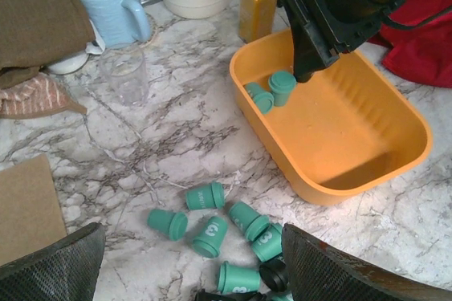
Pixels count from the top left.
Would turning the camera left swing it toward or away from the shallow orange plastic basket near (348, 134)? away from
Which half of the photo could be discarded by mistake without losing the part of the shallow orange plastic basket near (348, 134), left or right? left
